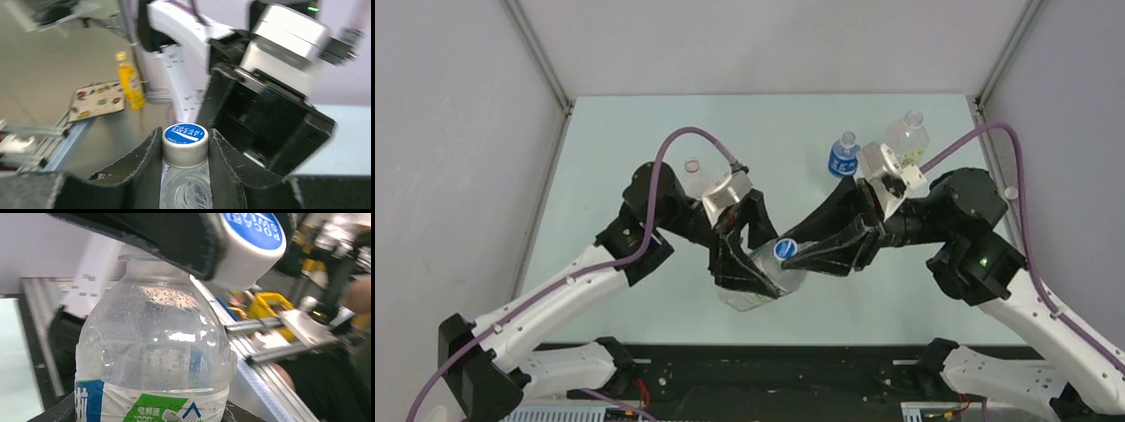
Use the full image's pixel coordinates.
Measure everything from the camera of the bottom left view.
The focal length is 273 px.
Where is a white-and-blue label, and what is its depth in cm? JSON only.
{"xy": [154, 348], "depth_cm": 9.3}
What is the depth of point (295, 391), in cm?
81.5
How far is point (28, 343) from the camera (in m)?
0.59
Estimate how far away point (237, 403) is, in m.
0.74
